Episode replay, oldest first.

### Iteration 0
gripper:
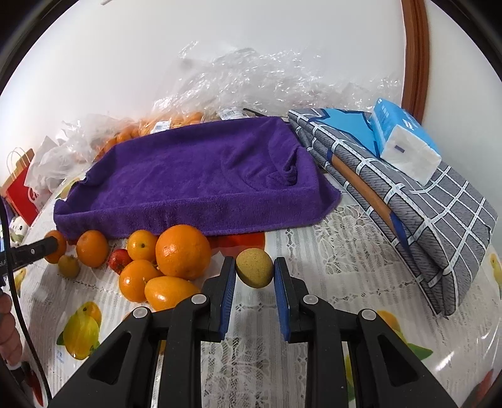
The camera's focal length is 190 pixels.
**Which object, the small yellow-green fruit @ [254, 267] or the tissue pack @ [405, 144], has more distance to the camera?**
the tissue pack

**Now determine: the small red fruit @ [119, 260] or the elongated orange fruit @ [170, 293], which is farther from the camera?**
the small red fruit

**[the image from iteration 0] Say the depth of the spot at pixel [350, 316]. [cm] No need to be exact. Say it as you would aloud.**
seven centimetres


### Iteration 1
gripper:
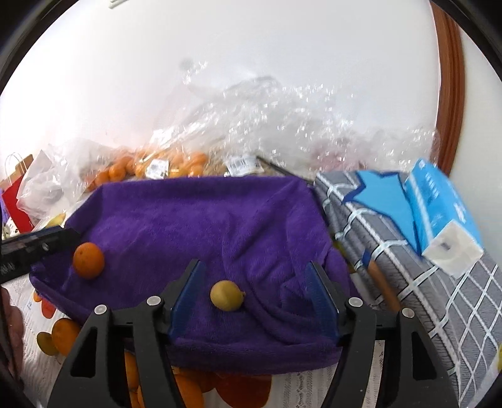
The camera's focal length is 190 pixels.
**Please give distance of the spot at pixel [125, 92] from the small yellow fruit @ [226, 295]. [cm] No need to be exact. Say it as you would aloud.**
forty-nine centimetres

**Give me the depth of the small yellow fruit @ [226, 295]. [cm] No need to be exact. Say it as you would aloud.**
thirteen centimetres

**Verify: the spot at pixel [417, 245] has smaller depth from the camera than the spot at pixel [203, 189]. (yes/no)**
yes

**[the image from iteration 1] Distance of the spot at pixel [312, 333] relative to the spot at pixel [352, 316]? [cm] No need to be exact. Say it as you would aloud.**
seven centimetres


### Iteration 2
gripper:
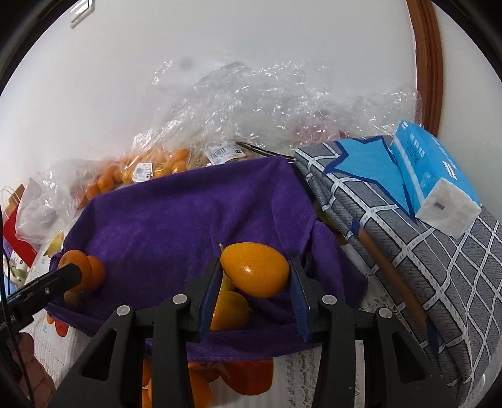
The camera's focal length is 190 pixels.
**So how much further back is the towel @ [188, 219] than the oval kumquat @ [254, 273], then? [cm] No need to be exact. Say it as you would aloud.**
thirteen centimetres

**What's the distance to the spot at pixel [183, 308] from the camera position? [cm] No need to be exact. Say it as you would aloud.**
seven centimetres

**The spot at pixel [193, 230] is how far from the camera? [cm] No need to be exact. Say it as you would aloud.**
twenty-one centimetres

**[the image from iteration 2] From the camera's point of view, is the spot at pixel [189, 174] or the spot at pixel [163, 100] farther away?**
the spot at pixel [163, 100]

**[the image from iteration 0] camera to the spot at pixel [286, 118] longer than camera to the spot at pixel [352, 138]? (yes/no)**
yes

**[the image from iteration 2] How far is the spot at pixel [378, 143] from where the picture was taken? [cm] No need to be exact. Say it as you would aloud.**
twenty-three centimetres

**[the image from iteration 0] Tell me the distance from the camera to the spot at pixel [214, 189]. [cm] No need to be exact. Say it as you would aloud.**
twenty-one centimetres

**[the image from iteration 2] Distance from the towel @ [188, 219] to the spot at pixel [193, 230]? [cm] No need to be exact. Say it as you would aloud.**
two centimetres

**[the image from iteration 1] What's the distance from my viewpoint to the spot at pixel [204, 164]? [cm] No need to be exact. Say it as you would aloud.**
thirty-two centimetres

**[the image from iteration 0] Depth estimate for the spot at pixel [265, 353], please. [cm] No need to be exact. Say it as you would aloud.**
ten centimetres

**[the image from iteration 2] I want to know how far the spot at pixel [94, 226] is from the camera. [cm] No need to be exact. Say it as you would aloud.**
twenty-three centimetres

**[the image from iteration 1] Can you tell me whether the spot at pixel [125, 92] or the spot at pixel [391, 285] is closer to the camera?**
the spot at pixel [391, 285]

